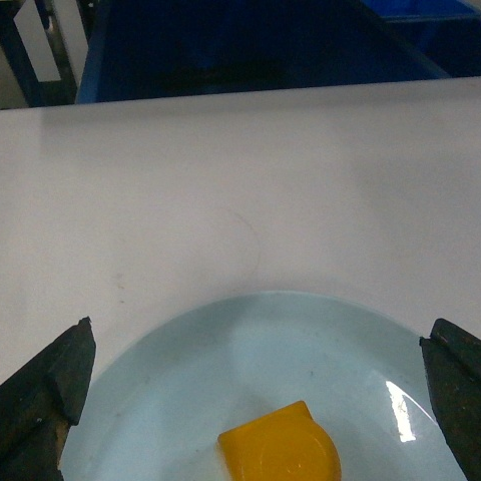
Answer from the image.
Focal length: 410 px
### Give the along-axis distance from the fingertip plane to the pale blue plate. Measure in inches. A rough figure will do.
about 2in

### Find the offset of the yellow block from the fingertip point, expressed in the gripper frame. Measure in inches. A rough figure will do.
0in right, 1in down and 0in back

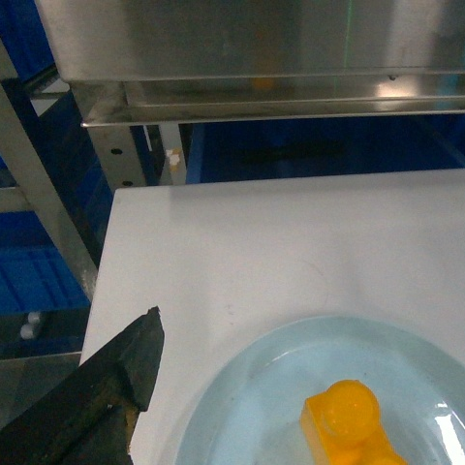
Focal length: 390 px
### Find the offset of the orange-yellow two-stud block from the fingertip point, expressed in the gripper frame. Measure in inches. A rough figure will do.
1in right, 3in down and 1in forward

